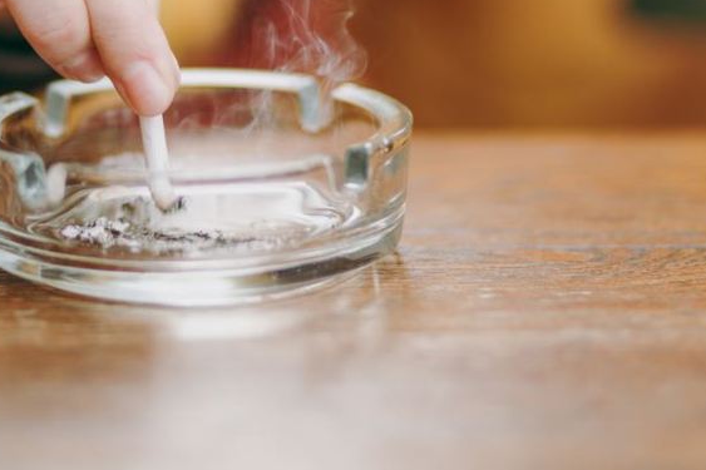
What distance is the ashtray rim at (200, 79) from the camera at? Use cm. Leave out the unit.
50.5

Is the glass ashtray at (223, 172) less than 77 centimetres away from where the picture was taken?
yes

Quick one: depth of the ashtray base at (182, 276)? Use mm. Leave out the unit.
396

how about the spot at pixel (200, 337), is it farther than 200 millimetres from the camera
yes

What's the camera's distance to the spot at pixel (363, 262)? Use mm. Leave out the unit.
418

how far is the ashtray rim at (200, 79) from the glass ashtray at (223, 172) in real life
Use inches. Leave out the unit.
4.7

